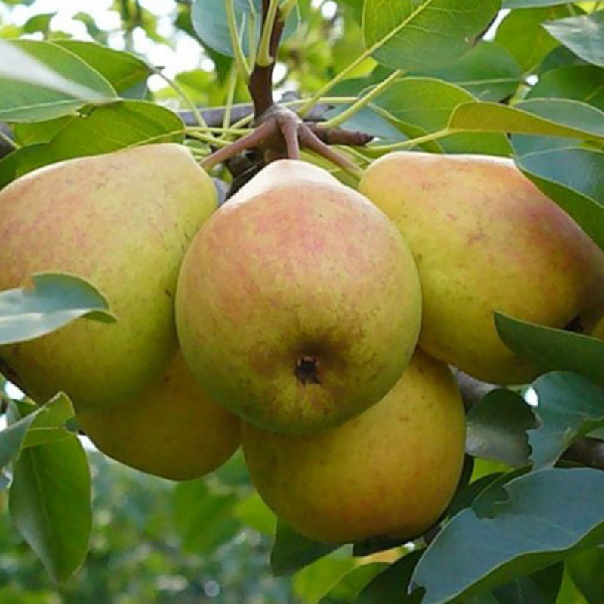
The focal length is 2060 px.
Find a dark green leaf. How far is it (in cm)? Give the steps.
Position in the image: (53, 503)
Opposite edges: (48, 445), (60, 580)
Size in pixels = √((60 − 48)² + (580 − 445)²) = 136 px
Real size ≈ 4.8 cm
Depth = focal length × real size ÷ size in pixels = 2060 × 4.8 ÷ 136 = 72.7 cm
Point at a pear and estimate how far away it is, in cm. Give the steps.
Position in the image: (298, 300)
Opposite edges: (298, 162), (298, 432)
Size in pixels = 432 − 162 = 270 px
Real size ≈ 7.9 cm
Depth = focal length × real size ÷ size in pixels = 2060 × 7.9 ÷ 270 = 60.3 cm
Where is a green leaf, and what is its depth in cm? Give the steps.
Position in the image: (105, 134)
Opposite edges: (19, 158), (177, 115)
Size in pixels = √((177 − 19)² + (158 − 115)²) = 164 px
Real size ≈ 5.4 cm
Depth = focal length × real size ÷ size in pixels = 2060 × 5.4 ÷ 164 = 67.8 cm
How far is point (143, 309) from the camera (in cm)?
62.2
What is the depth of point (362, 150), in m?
0.718
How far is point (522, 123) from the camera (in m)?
0.649
